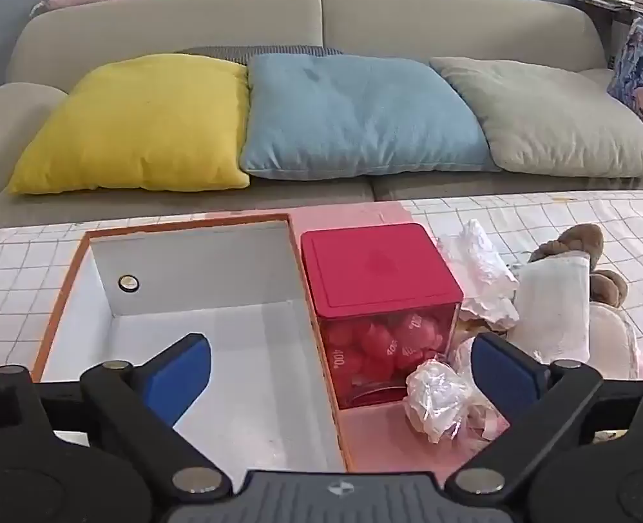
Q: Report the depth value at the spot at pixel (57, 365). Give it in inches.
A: 13
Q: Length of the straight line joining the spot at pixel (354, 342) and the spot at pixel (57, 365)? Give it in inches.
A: 9
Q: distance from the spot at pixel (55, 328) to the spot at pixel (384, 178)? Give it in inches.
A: 24
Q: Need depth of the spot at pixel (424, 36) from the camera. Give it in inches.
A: 50
